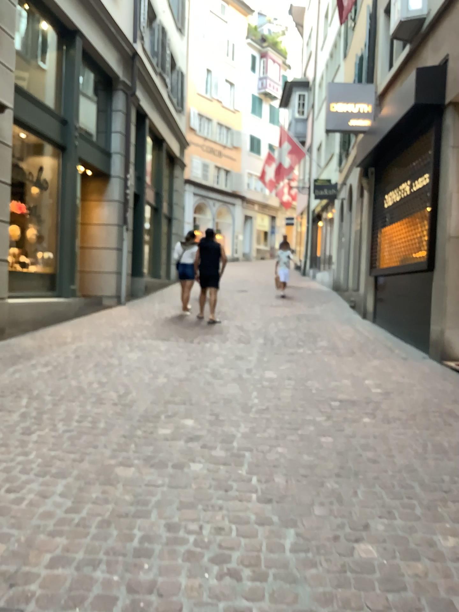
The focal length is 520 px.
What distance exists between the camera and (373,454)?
320 cm

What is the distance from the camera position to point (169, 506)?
251 centimetres

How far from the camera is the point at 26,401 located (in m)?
4.06

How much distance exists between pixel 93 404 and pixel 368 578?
2.62m

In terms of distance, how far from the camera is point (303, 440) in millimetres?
3426

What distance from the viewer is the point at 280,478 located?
9.36 ft

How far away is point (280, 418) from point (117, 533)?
5.92 feet

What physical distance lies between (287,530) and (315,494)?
0.39 metres

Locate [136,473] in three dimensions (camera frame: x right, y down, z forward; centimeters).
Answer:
(-51, 97, 287)

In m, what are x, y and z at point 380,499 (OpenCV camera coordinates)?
(0.77, 1.02, 2.62)

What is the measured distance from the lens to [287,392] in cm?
451

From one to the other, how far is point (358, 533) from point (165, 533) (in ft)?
2.84

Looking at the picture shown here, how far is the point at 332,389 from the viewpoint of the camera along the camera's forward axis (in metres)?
4.59

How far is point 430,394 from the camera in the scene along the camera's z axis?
450cm

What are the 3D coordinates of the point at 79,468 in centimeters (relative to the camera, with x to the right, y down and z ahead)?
(-85, 96, 292)

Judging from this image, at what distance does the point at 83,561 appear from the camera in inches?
81.5
